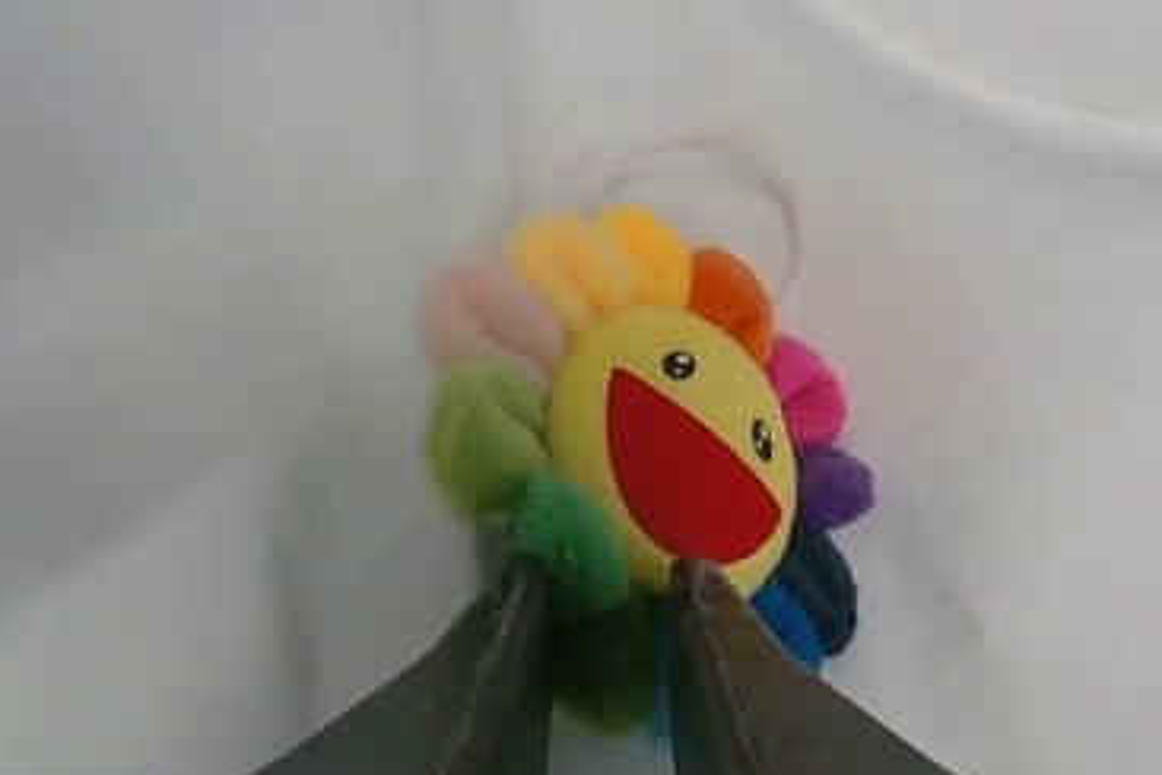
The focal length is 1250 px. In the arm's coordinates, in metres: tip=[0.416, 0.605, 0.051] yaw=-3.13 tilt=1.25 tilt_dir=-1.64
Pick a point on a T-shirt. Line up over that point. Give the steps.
T-shirt: pixel (1135, 58)
Going straight down, the gripper lands at: (607, 580)
Offset right in the picture ~ 0.096 m
Offset up in the picture ~ 0.100 m
Picture right, in the arm's axes = (cos(yaw), sin(yaw)) = (cos(-3.13), sin(-3.13)) = (-1.000, -0.012)
Picture up, in the arm's axes = (-sin(yaw), cos(yaw)) = (0.012, -1.000)
Move = offset right * picture right + offset up * picture up = 0.096 * (-1.000, -0.012) + 0.100 * (0.012, -1.000) = (-0.095, -0.101) m
Target = tip + move = (0.416, 0.605) + (-0.095, -0.101) = (0.321, 0.504) m
Length of the move = sqrt((-0.095)**2 + (-0.101)**2) = 0.139 m
Already lined up (within 0.02 m)? 0.139 >= 0.02, so no
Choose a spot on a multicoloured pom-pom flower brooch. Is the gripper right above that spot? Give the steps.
Multicoloured pom-pom flower brooch: pixel (627, 414)
Going straight down, the gripper lands at: (607, 580)
Offset right in the picture ~ 0.000 m
Offset up in the picture ~ 0.018 m
Picture right, in the arm's axes = (cos(yaw), sin(yaw)) = (cos(-3.13), sin(-3.13)) = (-1.000, -0.012)
Picture up, in the arm's axes = (-sin(yaw), cos(yaw)) = (0.012, -1.000)
Move = offset right * picture right + offset up * picture up = 0.000 * (-1.000, -0.012) + 0.018 * (0.012, -1.000) = (0.000, -0.018) m
Target = tip + move = (0.416, 0.605) + (0.000, -0.018) = (0.416, 0.587) m
Length of the move = sqrt(0.000**2 + (-0.018)**2) = 0.018 m
Lined up (within 0.02 m)? 0.018 < 0.02, so yes
